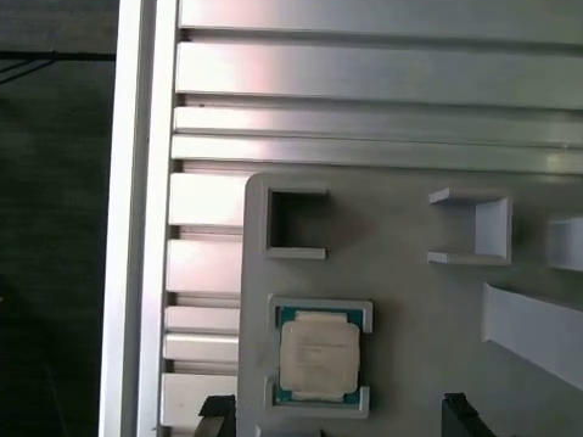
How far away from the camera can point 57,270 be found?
3.795 feet

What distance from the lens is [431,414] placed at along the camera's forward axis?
27.5 cm

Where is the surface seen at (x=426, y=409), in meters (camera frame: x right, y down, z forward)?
(0.078, 0.111, 0.275)

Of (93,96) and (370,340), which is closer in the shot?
(370,340)

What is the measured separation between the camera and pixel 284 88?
0.958 ft

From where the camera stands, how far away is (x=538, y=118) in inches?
11.26

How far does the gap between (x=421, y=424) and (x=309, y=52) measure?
0.229 metres

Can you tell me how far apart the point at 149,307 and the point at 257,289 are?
67 millimetres

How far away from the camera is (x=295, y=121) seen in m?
0.292

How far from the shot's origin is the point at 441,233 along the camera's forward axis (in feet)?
0.915

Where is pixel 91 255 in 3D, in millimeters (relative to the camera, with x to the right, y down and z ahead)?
(-471, 86, 1155)

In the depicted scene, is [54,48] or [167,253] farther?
[54,48]

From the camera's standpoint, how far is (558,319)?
0.198 meters

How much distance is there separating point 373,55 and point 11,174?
114.1 centimetres

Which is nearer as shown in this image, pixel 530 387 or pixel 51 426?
pixel 530 387

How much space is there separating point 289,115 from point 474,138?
0.112 metres

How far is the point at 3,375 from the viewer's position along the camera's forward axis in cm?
114.7

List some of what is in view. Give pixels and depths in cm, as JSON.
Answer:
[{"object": "cpu", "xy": [318, 357], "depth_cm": 26.5}]
